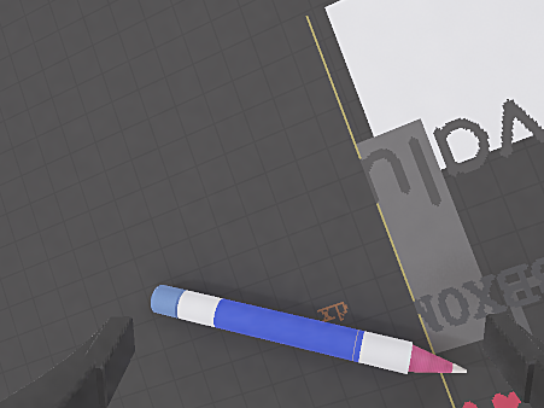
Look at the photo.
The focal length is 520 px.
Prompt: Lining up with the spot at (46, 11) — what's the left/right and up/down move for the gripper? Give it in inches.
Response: 4.2 inches left / 3.9 inches up

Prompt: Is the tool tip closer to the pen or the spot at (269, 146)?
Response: the pen

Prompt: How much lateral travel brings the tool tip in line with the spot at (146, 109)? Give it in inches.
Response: 2.4 inches left

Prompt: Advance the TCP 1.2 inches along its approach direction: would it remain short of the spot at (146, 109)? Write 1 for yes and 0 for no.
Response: 1

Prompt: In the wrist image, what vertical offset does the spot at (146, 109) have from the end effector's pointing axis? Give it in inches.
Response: 2.4 inches up

